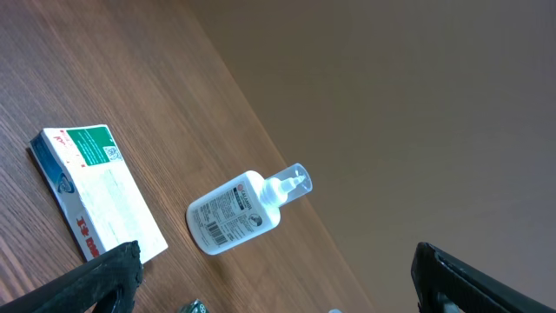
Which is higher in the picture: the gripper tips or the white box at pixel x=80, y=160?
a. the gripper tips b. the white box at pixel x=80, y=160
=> b.
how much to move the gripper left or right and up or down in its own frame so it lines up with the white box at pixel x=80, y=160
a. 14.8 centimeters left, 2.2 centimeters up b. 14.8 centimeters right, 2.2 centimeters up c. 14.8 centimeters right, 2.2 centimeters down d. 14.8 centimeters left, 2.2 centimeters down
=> d.
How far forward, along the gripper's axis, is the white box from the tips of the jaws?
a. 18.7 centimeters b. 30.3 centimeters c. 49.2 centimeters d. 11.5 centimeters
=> d.
